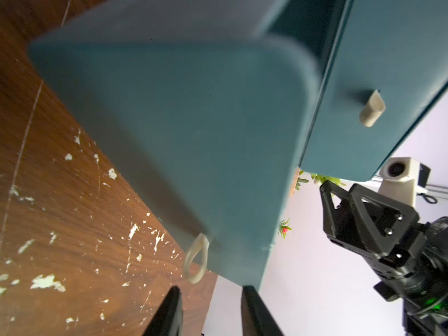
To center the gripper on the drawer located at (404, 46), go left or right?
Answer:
To line up with the drawer located at (404, 46), the gripper must shift right.
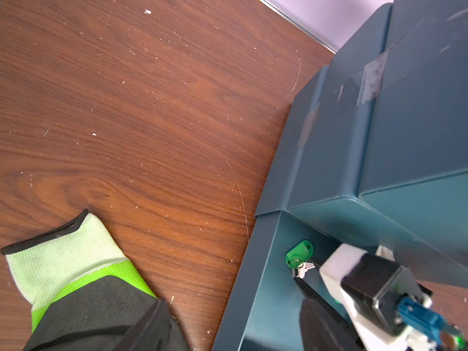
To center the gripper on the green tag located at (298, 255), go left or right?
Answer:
To line up with the green tag located at (298, 255), the gripper must shift right.
